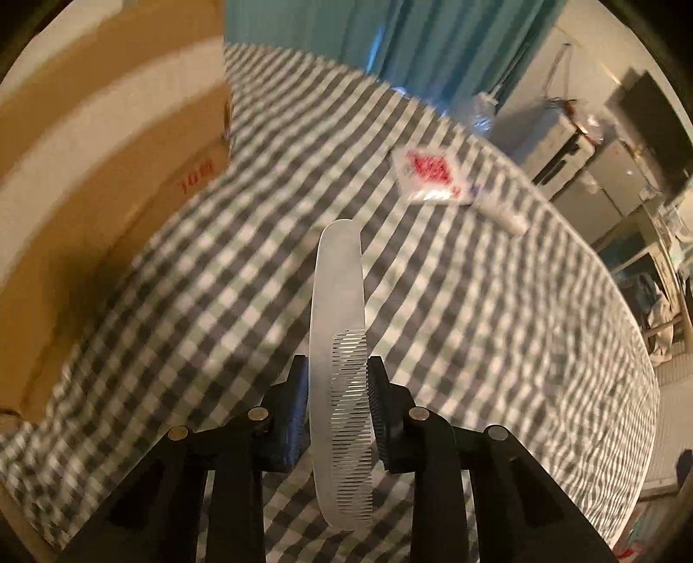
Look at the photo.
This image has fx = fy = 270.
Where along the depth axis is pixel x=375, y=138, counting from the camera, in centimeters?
Around 21.8 cm.
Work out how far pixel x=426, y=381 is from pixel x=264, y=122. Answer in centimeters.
Around 25.8 cm.
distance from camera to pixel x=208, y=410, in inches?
Around 5.0 in.
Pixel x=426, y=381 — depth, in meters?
Around 0.154 m.
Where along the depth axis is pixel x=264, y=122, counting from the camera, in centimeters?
Around 20.9 cm.
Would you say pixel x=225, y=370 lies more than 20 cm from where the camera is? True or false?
False.
